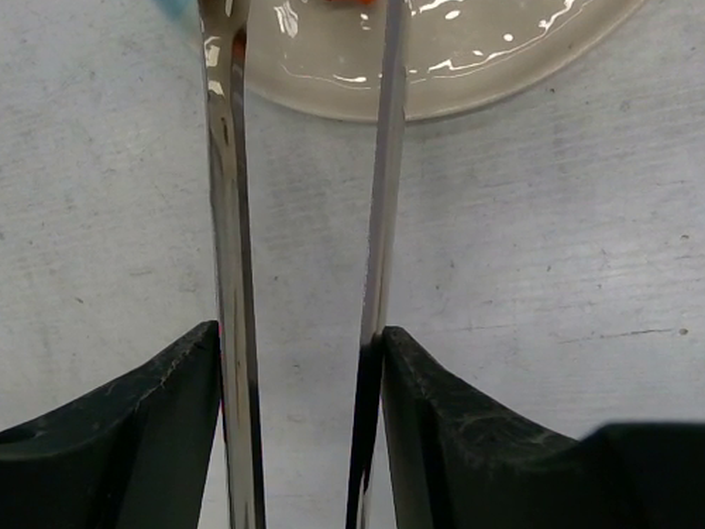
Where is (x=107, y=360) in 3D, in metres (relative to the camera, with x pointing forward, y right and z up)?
(0.255, -0.116, -0.045)

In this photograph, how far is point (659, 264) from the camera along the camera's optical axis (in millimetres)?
201

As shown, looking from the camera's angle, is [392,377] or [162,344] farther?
[162,344]

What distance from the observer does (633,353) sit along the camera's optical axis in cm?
21.1

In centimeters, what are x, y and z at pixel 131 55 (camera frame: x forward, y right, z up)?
(21.5, -8.7, 8.3)

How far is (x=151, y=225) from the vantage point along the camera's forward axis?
0.762 feet

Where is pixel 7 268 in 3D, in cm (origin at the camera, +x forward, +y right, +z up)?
(25.1, -16.3, -0.2)

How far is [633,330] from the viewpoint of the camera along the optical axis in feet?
0.684

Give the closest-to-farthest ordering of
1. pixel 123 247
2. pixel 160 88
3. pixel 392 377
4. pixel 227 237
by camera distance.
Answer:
pixel 392 377 → pixel 227 237 → pixel 160 88 → pixel 123 247

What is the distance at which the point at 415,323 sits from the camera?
22.3cm

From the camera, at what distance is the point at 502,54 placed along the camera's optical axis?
0.185 meters

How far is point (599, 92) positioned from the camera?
0.190 m

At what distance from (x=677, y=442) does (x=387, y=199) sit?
0.596 ft

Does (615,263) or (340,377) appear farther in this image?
(340,377)

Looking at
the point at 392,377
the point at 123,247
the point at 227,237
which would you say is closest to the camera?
the point at 392,377

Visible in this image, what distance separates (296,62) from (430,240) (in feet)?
0.267

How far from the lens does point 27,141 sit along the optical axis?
9.14 inches

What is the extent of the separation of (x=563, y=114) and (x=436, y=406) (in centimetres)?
14.2

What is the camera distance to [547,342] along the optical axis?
215 mm

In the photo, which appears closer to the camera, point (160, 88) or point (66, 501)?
point (66, 501)

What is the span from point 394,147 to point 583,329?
0.098m

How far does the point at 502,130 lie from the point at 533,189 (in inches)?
0.94

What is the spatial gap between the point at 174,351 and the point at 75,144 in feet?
0.506
